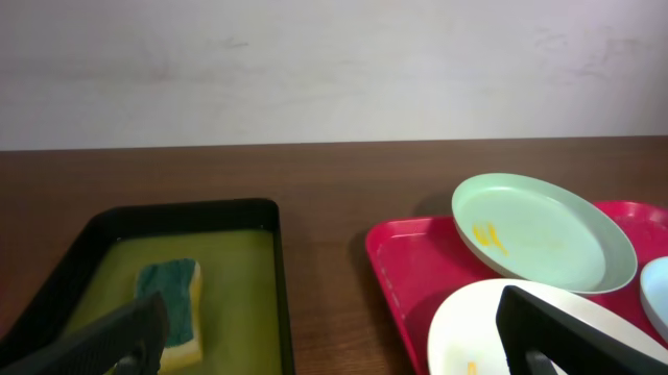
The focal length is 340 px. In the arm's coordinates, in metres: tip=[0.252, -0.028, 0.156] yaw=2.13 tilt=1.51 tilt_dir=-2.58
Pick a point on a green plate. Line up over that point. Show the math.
Green plate: at (543, 231)
Spot straight below the gripper: below the image
Error right in the image ≈ 0.256 m
Error up in the image ≈ 0.258 m
Image right, in the arm's axes = (cos(yaw), sin(yaw)) = (cos(2.13), sin(2.13)) = (-0.531, 0.848)
Image up, in the arm's axes = (-sin(yaw), cos(yaw)) = (-0.848, -0.531)
Move = error right × image right + error up × image up = 0.256 × (-0.531, 0.848) + 0.258 × (-0.848, -0.531) = (-0.355, 0.080) m
Goal = tip + move = (0.252, -0.028) + (-0.355, 0.080) = (-0.103, 0.052) m
Distance to move = √((-0.355)² + 0.080²) = 0.364 m
Lined up before moving (within 0.02 m)? 0.364 ≥ 0.02, so no
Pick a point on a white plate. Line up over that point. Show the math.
White plate: at (471, 333)
Spot straight below the gripper: below the image
Error right in the image ≈ 0.121 m
Error up in the image ≈ 0.116 m
Image right, in the arm's axes = (cos(yaw), sin(yaw)) = (cos(2.13), sin(2.13)) = (-0.531, 0.848)
Image up, in the arm's axes = (-sin(yaw), cos(yaw)) = (-0.848, -0.531)
Move = error right × image right + error up × image up = 0.121 × (-0.531, 0.848) + 0.116 × (-0.848, -0.531) = (-0.163, 0.041) m
Goal = tip + move = (0.252, -0.028) + (-0.163, 0.041) = (0.089, 0.013) m
Distance to move = √((-0.163)² + 0.041²) = 0.168 m
Lined up before moving (within 0.02 m)? 0.168 ≥ 0.02, so no
